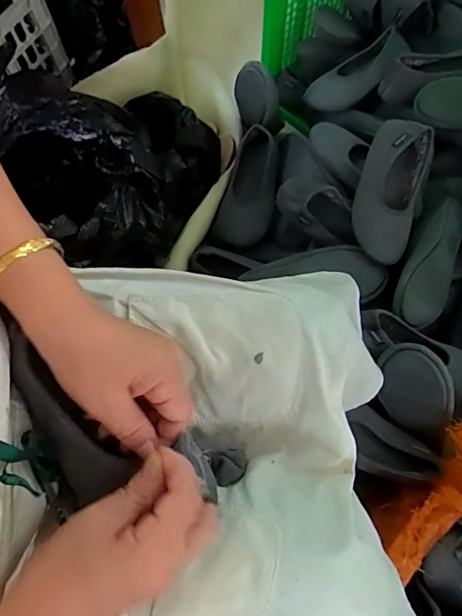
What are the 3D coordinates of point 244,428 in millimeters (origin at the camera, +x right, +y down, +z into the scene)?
(13, 114, 421)

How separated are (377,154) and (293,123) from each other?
0.359 metres

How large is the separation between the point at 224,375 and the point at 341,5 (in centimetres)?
90.6

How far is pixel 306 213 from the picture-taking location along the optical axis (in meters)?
0.717

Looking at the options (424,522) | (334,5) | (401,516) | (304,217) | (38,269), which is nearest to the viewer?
(38,269)

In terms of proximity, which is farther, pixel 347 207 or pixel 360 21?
pixel 360 21

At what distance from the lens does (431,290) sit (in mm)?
697

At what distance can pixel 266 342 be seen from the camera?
0.380 meters

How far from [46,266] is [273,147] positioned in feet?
2.165

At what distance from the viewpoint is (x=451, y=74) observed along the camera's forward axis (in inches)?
31.21

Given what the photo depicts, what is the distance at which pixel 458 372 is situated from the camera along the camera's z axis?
67.5cm

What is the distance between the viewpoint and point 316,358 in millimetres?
375

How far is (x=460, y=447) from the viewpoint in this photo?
56.3cm

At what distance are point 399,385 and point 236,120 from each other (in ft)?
2.012

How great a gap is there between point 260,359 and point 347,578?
176mm

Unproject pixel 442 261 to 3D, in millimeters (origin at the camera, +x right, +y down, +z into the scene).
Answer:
(332, -72, 701)

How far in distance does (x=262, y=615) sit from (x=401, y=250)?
0.564 m

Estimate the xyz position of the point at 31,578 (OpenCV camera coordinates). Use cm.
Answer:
(-11.3, 15.3, 25.2)

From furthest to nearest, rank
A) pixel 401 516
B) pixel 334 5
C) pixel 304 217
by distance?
1. pixel 334 5
2. pixel 304 217
3. pixel 401 516

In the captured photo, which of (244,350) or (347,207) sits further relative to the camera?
(347,207)

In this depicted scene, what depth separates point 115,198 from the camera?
0.631 metres

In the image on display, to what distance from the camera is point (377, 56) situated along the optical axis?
2.778ft
